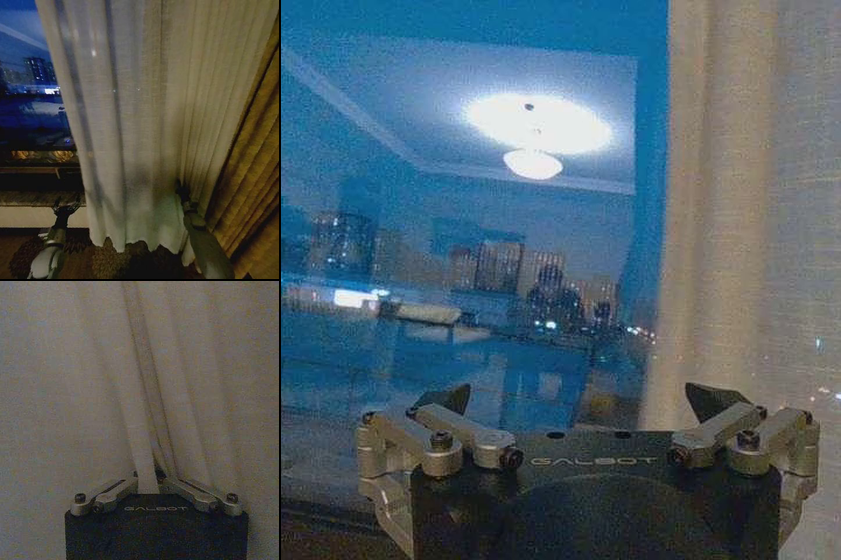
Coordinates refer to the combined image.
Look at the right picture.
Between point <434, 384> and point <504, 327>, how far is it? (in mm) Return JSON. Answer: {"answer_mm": 111}
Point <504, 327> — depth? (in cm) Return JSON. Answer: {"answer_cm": 55.3}
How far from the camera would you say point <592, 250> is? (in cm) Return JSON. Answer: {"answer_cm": 55.1}
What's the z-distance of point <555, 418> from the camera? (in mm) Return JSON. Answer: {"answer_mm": 545}
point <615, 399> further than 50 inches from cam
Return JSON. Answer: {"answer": false}
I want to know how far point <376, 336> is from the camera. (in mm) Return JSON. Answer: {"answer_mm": 560}
